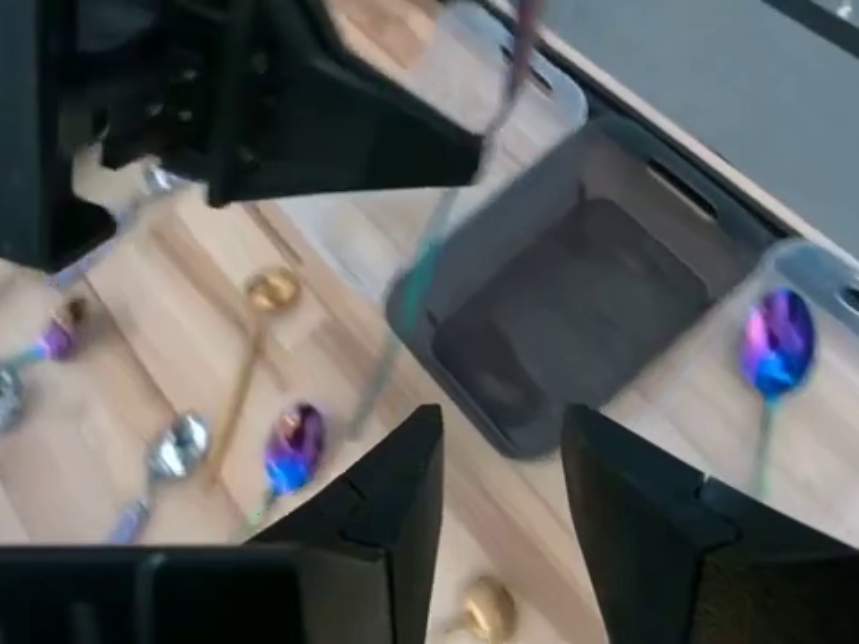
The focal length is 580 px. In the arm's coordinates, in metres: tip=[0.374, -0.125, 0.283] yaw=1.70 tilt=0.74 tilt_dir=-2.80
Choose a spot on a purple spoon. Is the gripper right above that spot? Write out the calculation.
Purple spoon: pixel (779, 337)
Going straight down, the gripper lands at: (555, 508)
Offset right in the image ≈ 0.139 m
Offset up in the image ≈ 0.096 m
Image right, in the arm's axes = (cos(yaw), sin(yaw)) = (cos(1.70), sin(1.70)) = (-0.129, 0.992)
Image up, in the arm's axes = (-sin(yaw), cos(yaw)) = (-0.992, -0.129)
Move = offset right × image right + offset up × image up = 0.139 × (-0.129, 0.992) + 0.096 × (-0.992, -0.129) = (-0.113, 0.126) m
New position = tip + move = (0.374, -0.125) + (-0.113, 0.126) = (0.261, 0.001) m
Length of the move = √((-0.113)² + 0.126²) = 0.169 m
Lined up (within 0.02 m)? 0.169 ≥ 0.02, so no
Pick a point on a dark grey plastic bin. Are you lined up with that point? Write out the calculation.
Dark grey plastic bin: pixel (596, 258)
Going straight down, the gripper lands at: (555, 508)
Offset right in the image ≈ 0.037 m
Offset up in the image ≈ 0.171 m
Image right, in the arm's axes = (cos(yaw), sin(yaw)) = (cos(1.70), sin(1.70)) = (-0.129, 0.992)
Image up, in the arm's axes = (-sin(yaw), cos(yaw)) = (-0.992, -0.129)
Move = offset right × image right + offset up × image up = 0.037 × (-0.129, 0.992) + 0.171 × (-0.992, -0.129) = (-0.174, 0.015) m
New position = tip + move = (0.374, -0.125) + (-0.174, 0.015) = (0.200, -0.110) m
Length of the move = √((-0.174)² + 0.015²) = 0.175 m
Lined up (within 0.02 m)? 0.175 ≥ 0.02, so no
